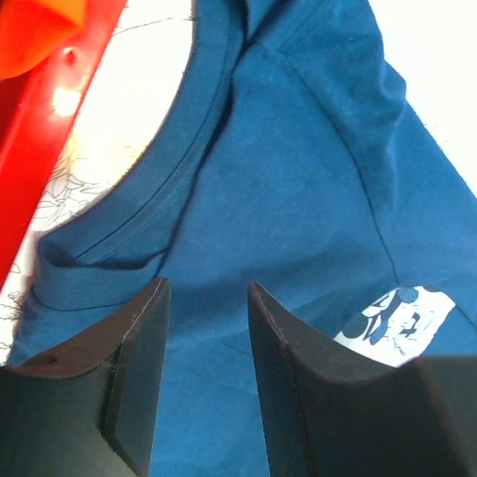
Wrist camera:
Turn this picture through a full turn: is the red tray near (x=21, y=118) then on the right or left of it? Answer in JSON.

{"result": "left"}

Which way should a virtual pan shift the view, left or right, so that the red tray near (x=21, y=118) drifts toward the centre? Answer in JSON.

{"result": "left"}

